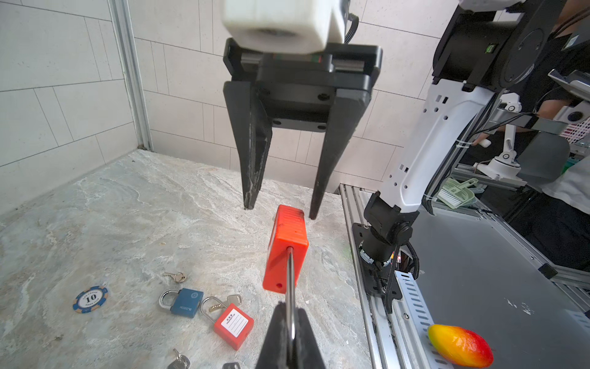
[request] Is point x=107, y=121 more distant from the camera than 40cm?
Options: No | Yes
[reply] Yes
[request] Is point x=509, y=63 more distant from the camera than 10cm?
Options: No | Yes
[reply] Yes
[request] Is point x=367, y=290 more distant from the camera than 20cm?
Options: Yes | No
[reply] Yes
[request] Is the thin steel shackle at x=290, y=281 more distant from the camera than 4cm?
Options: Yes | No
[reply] Yes
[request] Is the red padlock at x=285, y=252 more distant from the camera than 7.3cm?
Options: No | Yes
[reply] Yes
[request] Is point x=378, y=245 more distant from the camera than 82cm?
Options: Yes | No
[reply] No
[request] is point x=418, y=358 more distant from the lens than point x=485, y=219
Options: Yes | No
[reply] No
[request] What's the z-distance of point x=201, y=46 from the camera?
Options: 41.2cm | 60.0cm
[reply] 60.0cm
